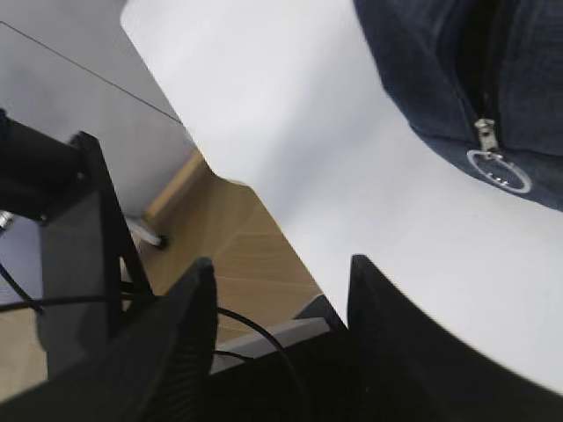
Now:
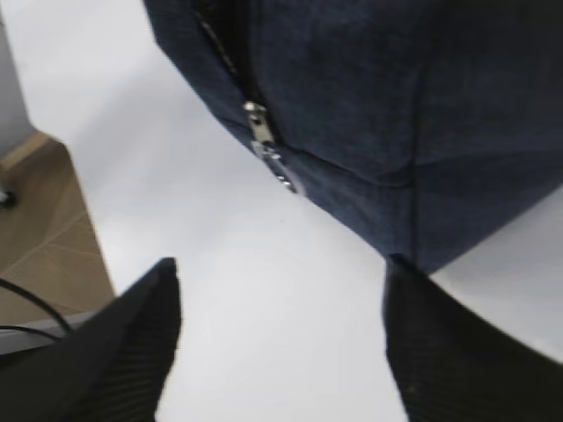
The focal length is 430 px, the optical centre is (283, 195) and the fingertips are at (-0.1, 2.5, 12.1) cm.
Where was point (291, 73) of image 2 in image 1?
[548, 91]
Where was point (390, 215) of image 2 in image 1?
out of view
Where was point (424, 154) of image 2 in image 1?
out of view
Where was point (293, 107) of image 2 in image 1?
[536, 117]
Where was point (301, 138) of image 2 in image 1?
[527, 140]
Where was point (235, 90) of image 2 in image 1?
[464, 112]
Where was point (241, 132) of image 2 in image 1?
[455, 145]
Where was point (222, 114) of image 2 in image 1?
[435, 134]
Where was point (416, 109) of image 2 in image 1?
out of view
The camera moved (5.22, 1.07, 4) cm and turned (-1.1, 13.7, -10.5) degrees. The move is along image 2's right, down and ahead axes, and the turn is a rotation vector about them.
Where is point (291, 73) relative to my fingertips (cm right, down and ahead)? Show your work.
Match in image 1: (548, 91)
Lens distortion: small
Corrected for the turn = (548, 91) rotated by (1.1, -13.7, 10.5) degrees = (436, 130)
Parallax in x = 436 - 291 = 145 px
Pixels from centre = 436 - 283 = 153 px
Depth = (focal length * move right - pixels from centre * move ahead) / parallax = (430 * 5.22 - 153 * 4) / 145 = (2244.6 - 612) / 145 = 1632.6 / 145 = 11.3 cm
Right of the camera = (x - centre x) * depth / focal length = (291 - 283) * 11.3 / 430 = 0.2 cm
Down from the camera = (y - centre y) * depth / focal length = (73 - 195) * 11.3 / 430 = -3.2 cm
Offset = (right, down, depth) - fingertips = (0.2, -3.2, 11.3) - (-0.1, 2.5, 12.1) = (0.3, -5.7, -0.8) cm
Between the fingers? no
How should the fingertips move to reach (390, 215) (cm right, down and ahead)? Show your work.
Match in image 1: out of view, so can't triangulate
Depth ~ 17.4 cm
Right of the camera = (x - centre x) * depth / focal length = (390 - 283) * 17.4 / 430 = 4.3 cm
Down from the camera = (y - centre y) * depth / focal length = (215 - 195) * 17.4 / 430 = 0.8 cm
Offset = (right, down, depth) - fingertips = (4.3, 0.8, 17.4) - (-0.1, 2.5, 12.1) = (4.4, -1.7, 5.3) cm
Between the fingers? no
